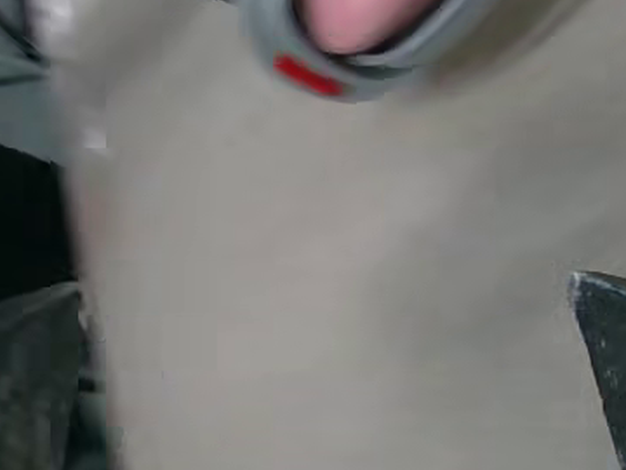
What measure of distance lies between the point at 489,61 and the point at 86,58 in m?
0.231

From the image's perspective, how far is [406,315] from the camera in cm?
15.4

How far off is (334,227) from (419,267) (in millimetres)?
31

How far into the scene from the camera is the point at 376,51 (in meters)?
0.140

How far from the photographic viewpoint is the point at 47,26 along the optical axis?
0.369 m

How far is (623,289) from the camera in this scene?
0.294 ft

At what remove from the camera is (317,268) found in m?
0.179

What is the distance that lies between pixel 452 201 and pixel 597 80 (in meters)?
0.037

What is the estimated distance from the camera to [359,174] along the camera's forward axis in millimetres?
176

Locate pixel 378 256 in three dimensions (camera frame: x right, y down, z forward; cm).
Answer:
(1.5, 0.5, 16.5)

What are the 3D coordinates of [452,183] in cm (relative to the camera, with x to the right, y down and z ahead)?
(3.1, -1.1, 15.4)

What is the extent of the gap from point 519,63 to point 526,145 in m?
0.019

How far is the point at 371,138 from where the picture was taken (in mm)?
176

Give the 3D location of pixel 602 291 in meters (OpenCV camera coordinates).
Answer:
(0.039, 0.008, 0.094)

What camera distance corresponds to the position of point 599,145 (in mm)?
132

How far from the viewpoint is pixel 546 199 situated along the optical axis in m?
0.137

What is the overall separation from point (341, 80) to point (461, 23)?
0.026 m
